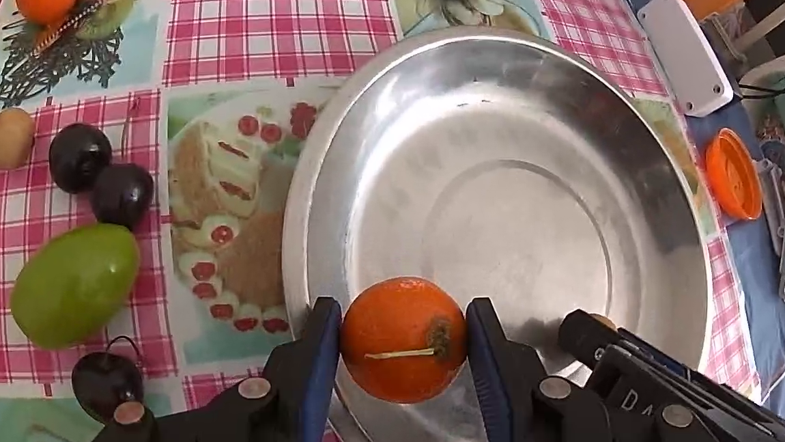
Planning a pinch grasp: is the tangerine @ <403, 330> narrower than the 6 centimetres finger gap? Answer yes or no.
Yes.
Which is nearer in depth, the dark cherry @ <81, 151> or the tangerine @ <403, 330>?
tangerine
